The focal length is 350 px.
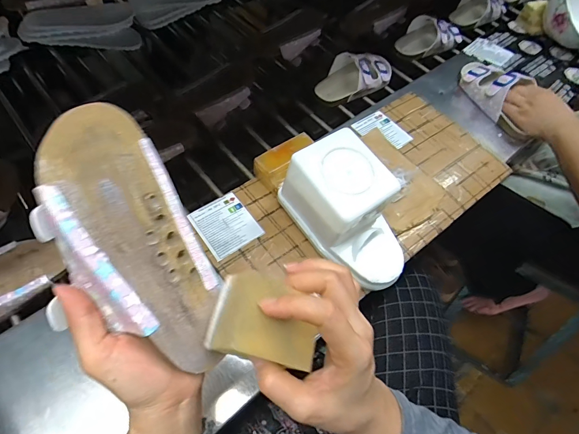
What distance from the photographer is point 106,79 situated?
28.52 inches

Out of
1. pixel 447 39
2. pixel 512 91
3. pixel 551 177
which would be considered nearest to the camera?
pixel 512 91

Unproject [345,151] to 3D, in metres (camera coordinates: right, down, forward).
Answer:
(0.068, -0.080, 0.428)

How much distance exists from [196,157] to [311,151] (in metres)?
0.251

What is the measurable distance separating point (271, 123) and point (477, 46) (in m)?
0.520

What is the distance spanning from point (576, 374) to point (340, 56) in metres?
1.272

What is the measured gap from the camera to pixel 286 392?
226 mm

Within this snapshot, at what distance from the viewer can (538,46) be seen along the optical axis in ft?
2.657

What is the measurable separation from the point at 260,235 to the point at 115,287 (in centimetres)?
26.5

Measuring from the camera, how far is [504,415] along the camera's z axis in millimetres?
1225

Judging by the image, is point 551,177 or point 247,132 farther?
point 551,177

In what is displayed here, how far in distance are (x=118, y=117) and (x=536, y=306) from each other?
1.220 metres

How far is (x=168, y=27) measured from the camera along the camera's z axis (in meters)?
0.805

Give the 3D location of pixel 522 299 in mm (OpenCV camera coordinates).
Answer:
(641, 228, 978)

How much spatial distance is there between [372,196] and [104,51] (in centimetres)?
67.4

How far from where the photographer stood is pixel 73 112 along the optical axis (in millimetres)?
243

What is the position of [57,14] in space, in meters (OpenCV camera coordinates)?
(-0.494, -0.432, 0.729)

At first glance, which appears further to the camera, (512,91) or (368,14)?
(368,14)

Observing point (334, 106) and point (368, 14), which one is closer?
point (334, 106)

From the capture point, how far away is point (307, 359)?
0.229 m

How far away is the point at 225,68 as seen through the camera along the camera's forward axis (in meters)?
0.694

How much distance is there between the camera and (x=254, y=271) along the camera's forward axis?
0.454 m

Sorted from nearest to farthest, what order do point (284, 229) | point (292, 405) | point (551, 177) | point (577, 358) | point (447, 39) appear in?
point (292, 405) → point (284, 229) → point (551, 177) → point (447, 39) → point (577, 358)
